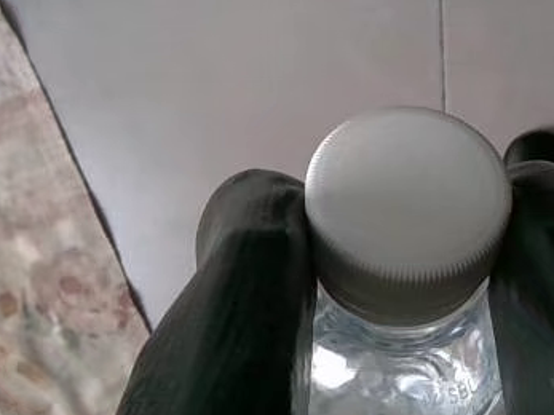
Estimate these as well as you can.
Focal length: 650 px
Does the white cap measure less than 6 centimetres from side to side? Write 1 for yes and 0 for no.
Answer: 1
depth from camera for the white cap
Use cm. Answer in a sentence.
Answer: From the viewpoint of this photo, the white cap is 8.3 centimetres away.
